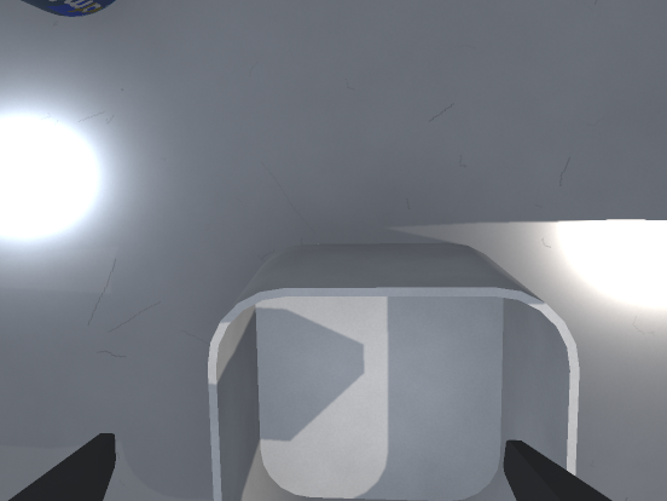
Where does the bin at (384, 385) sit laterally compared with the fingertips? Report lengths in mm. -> 31 right
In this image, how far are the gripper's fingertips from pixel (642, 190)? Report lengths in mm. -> 151
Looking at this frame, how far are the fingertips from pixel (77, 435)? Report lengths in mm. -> 130
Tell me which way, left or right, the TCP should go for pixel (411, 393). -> right
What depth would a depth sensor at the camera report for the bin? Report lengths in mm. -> 234
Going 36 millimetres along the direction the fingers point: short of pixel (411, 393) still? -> yep
